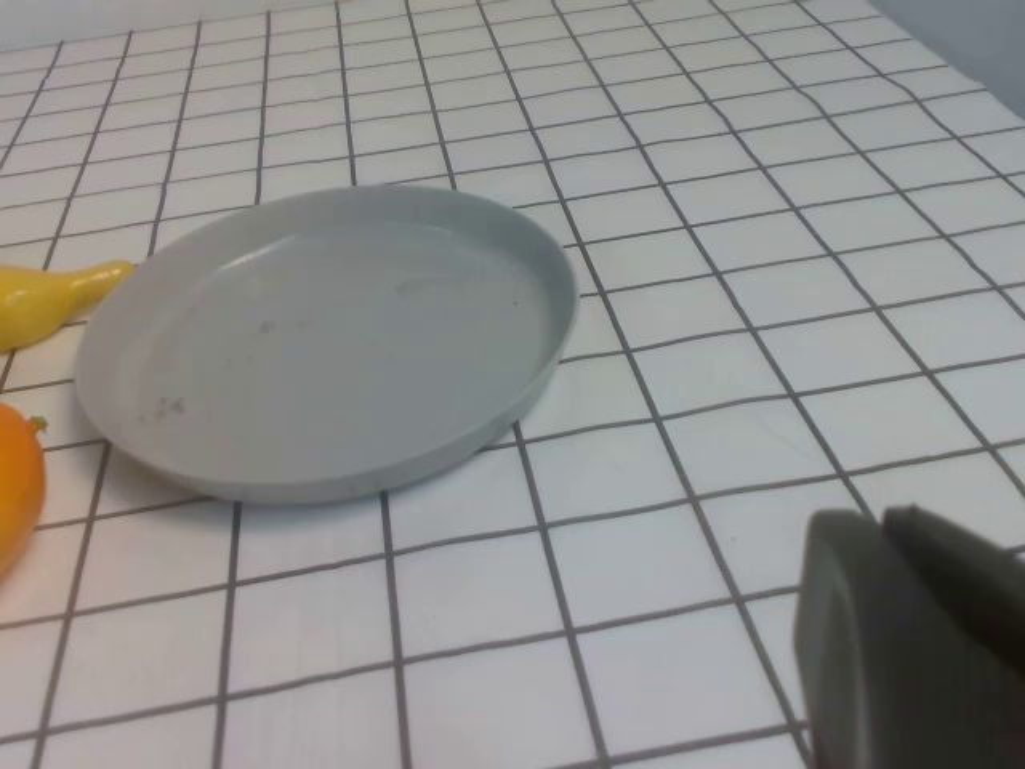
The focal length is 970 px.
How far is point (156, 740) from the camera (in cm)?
26.9
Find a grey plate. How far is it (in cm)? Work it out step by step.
Position in the image: (321, 329)
Edges: (79, 396), (577, 297)
Span in the image = sqrt((577 - 79)^2 + (396 - 297)^2) = 508 px
Actual span ≈ 19.3 cm
Depth = focal length * actual span / span in the image = 970 * 19.3 / 508 = 36.9 cm
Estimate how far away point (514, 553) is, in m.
0.31
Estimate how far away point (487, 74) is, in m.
0.63
